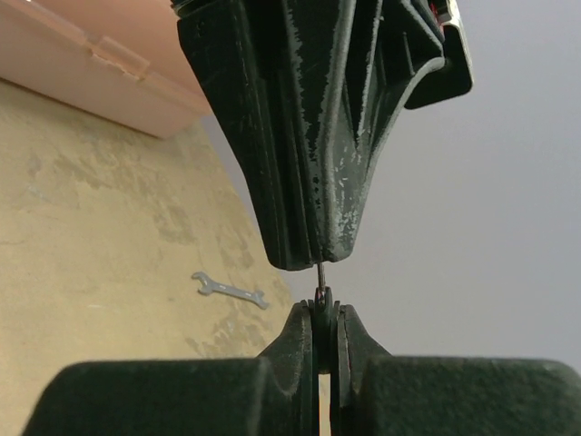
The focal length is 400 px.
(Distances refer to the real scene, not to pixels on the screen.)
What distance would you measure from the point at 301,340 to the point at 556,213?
0.698 m

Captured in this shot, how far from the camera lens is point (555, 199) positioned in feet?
2.056

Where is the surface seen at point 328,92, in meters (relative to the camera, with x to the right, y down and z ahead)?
(0.009, -0.031, 0.097)

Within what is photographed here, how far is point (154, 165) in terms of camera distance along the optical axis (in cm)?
66.7

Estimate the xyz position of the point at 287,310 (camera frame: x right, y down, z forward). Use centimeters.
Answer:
(-0.4, 17.6, 75.5)

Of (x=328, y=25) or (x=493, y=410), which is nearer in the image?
(x=493, y=410)

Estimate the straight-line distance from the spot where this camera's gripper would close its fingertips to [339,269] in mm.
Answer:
642

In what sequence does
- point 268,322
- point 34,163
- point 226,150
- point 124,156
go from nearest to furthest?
point 34,163 < point 124,156 < point 268,322 < point 226,150

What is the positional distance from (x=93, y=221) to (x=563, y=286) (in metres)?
0.709

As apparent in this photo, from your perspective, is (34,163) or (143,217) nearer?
(34,163)

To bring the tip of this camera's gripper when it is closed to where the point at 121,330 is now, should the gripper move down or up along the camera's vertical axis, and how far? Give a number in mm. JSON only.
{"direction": "down", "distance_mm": 91}

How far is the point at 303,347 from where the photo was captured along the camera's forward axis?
0.088 m

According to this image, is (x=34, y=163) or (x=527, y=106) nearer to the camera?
(x=34, y=163)

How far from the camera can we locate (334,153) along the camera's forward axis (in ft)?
0.343

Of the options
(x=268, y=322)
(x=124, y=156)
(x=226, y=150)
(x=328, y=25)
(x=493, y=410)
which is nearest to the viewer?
(x=493, y=410)

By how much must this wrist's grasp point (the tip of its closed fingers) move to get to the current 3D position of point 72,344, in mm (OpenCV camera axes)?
(-214, 89, 235)

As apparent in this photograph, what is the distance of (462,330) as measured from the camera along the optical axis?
679 millimetres

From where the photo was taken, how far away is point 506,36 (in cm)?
67.8

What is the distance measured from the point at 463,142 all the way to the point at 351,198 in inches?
26.47

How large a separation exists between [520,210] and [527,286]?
0.133 metres

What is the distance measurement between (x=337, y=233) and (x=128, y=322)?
1.329 feet

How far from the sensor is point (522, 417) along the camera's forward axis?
29 mm

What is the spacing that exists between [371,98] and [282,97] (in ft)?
0.135

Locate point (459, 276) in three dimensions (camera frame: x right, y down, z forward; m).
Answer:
(0.308, 0.106, 0.686)

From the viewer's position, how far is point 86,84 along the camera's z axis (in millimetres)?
537

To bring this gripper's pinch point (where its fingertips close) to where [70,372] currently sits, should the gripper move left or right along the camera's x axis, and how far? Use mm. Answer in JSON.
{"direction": "left", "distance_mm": 33}

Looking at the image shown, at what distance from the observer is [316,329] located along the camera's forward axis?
99 millimetres
